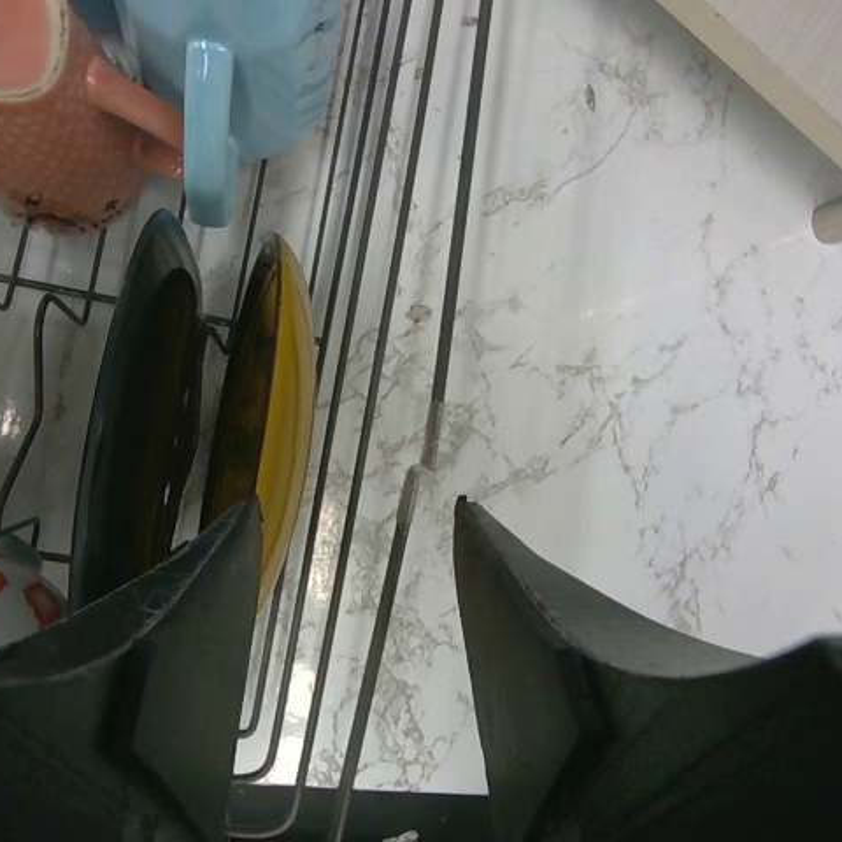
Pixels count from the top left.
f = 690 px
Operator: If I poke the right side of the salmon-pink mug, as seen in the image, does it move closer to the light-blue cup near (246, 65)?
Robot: no
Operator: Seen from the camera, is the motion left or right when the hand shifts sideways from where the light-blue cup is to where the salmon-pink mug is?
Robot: left
